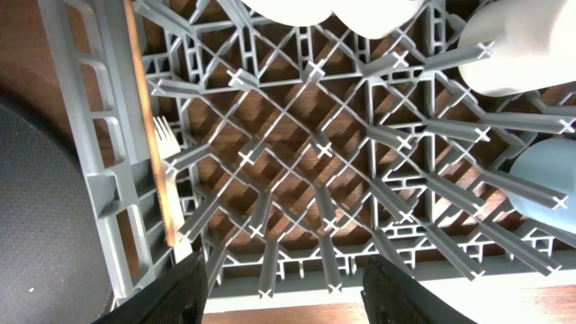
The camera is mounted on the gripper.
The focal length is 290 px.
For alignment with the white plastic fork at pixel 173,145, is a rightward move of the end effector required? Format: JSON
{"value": false}
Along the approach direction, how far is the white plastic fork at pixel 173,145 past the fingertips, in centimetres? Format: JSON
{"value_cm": 17.8}
